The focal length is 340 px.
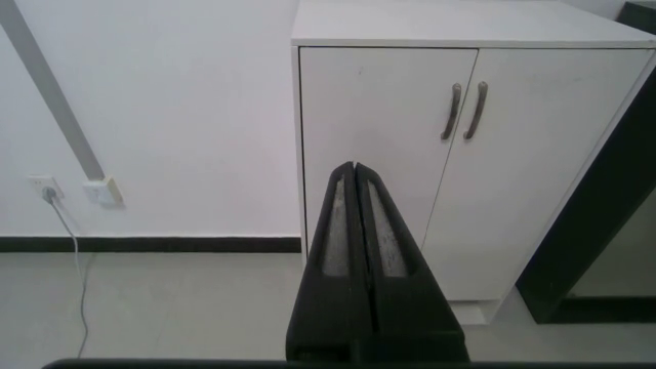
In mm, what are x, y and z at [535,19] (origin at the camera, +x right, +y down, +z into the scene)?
(289, -232, 466)

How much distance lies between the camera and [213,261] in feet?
3.082

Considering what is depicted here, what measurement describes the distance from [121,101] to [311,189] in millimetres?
459

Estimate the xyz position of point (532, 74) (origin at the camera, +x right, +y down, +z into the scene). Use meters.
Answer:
(0.254, -0.140, 0.416)

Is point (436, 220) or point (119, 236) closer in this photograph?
point (436, 220)

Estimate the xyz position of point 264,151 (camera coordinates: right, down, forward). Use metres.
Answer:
(-0.138, -0.082, 0.758)

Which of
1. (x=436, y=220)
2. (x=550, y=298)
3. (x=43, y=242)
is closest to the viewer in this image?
(x=436, y=220)

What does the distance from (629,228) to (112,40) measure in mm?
987

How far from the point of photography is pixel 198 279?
0.901 meters

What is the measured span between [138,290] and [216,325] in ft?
0.789

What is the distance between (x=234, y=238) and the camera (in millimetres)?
925

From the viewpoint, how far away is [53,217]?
87.7 centimetres

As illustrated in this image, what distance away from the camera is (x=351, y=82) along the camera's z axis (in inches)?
16.13

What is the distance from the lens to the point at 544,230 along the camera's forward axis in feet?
1.953

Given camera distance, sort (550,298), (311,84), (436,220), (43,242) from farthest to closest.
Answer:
1. (43,242)
2. (550,298)
3. (436,220)
4. (311,84)

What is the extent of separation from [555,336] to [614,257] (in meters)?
0.273

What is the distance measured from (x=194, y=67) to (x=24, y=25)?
0.938ft

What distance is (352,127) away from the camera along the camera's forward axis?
0.450 m

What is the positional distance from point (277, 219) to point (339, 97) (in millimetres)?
531

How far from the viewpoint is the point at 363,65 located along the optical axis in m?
0.398

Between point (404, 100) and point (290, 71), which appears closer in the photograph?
point (404, 100)

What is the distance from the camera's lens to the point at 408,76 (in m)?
0.410

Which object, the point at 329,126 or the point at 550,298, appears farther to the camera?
the point at 550,298
